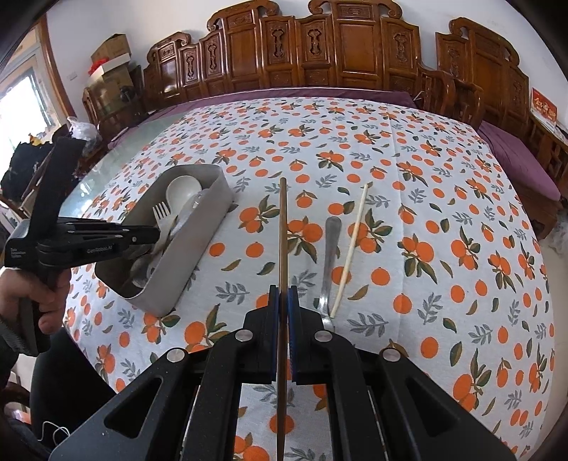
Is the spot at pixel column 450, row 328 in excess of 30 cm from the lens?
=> No.
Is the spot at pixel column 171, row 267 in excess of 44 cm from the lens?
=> No.
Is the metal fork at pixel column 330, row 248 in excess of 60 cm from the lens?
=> No.
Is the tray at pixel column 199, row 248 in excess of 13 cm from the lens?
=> Yes.
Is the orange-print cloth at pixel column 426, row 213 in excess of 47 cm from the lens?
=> No.
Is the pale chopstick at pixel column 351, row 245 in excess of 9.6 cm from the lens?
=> Yes.
